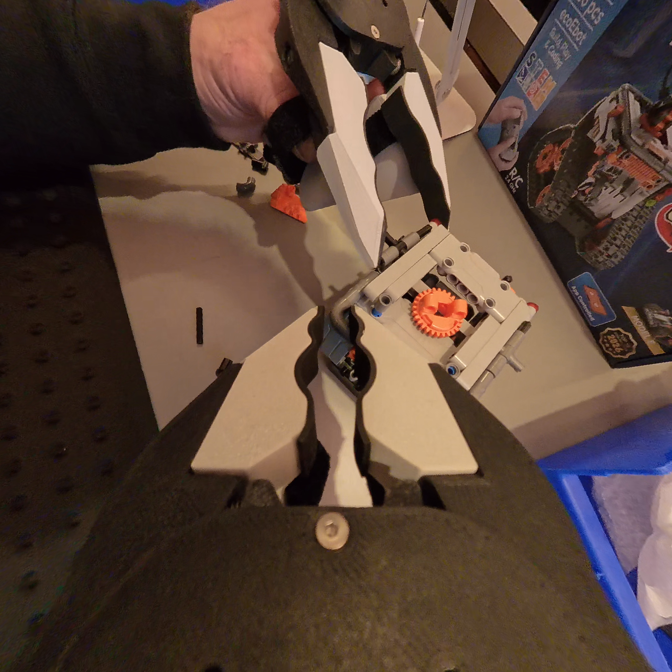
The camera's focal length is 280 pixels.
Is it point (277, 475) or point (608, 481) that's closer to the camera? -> Point (277, 475).
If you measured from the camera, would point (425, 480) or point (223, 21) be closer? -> Point (425, 480).
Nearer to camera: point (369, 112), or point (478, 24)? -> Point (369, 112).
